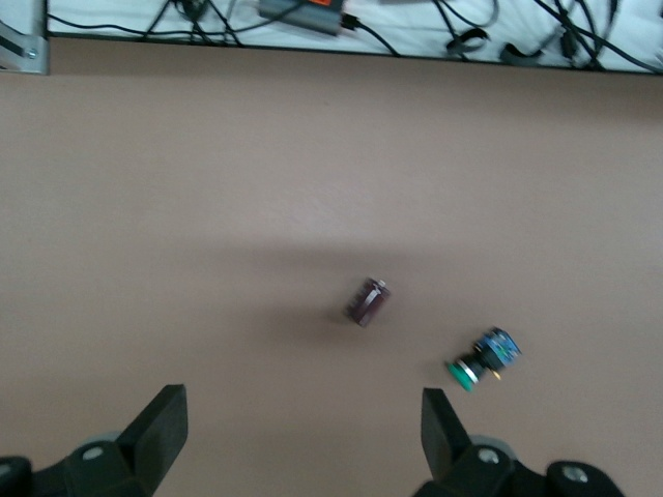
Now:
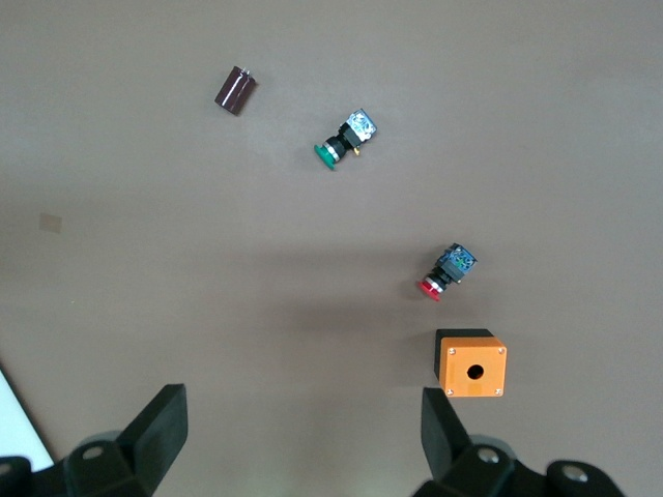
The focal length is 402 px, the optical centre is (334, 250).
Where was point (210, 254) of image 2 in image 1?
[318, 468]
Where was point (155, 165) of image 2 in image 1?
[267, 369]
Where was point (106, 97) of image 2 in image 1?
[220, 296]
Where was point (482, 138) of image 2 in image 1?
[623, 358]
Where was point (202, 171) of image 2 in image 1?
[318, 379]
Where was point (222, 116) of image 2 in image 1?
[346, 323]
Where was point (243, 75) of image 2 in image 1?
[381, 289]
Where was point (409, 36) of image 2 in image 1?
[552, 253]
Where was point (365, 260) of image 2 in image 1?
hidden
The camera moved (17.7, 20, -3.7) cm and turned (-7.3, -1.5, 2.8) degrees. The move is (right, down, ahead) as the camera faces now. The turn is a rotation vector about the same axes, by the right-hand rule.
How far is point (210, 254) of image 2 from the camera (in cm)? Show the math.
Same point in image 1: (318, 468)
Lens distortion: small
Without the rotation = (318, 468) rotated by (7.3, 1.5, -2.8) degrees = (338, 406)
Parallax in y = 406 − 254 = 152 px
Pixels from centre = 406 − 250 = 156 px
Depth = (focal length × move down − pixels from centre × move ahead) / parallax = (402 × 20 − 156 × (-3.7)) / 152 = (8040 − (-577.2)) / 152 = 8617.2 / 152 = 56.7 cm
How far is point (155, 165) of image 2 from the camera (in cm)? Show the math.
Same point in image 1: (267, 369)
Lens distortion: small
Without the rotation = (267, 369) rotated by (7.3, 1.5, -2.8) degrees = (284, 317)
Parallax in y = 317 − 165 = 152 px
Pixels from centre = 317 − 250 = 67 px
Depth = (focal length × move down − pixels from centre × move ahead) / parallax = (402 × 20 − 67 × (-3.7)) / 152 = (8040 − (-247.9)) / 152 = 8287.9 / 152 = 54.5 cm
